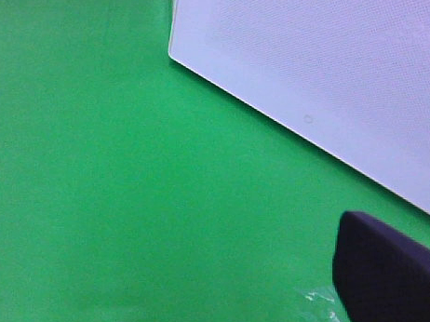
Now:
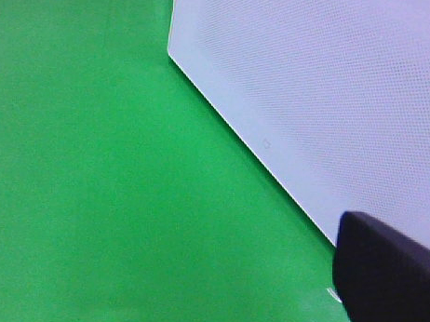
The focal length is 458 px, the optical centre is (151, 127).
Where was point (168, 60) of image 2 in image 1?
[170, 61]
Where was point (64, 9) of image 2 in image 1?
[64, 10]
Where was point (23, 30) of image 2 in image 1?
[23, 30]
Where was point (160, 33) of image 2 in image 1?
[159, 32]
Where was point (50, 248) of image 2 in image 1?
[50, 248]
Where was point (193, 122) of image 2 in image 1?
[192, 121]
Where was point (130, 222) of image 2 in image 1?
[130, 222]
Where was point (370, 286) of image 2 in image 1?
on the gripper
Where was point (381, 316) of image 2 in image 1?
on the gripper
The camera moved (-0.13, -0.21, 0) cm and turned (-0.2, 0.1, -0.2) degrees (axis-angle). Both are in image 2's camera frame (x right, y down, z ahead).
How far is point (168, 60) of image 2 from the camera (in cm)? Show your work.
Match in image 1: (170, 61)
Lens distortion: small
With the camera's turn undone = (170, 61) rotated by (0.2, -0.1, 0.2) degrees = (169, 59)
Shift in x = 169 - 168 = 1 px, too small to triangulate
Depth ≈ 56.0 cm
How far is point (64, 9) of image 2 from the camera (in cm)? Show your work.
Match in image 1: (64, 10)
Lens distortion: small
With the camera's turn undone = (64, 10) rotated by (0.2, -0.1, 0.2) degrees = (64, 8)
Shift in y = 8 - 9 = -1 px, too small to triangulate
Depth ≈ 61.6 cm
